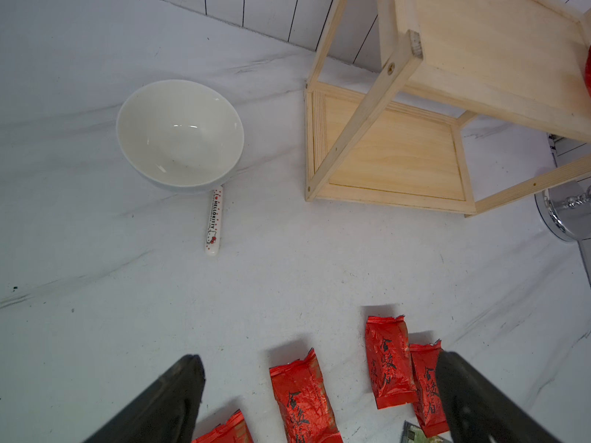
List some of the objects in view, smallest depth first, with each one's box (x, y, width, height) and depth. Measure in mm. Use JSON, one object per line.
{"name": "red foil packet", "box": [270, 349, 72, 94], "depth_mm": 258}
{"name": "white printed tube", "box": [205, 185, 18, 71], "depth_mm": 289}
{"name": "red foil packet", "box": [365, 316, 54, 93], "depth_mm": 300}
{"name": "red foil packet", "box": [409, 340, 40, 97], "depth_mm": 305}
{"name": "white bowl", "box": [116, 80, 128, 113], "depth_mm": 307}

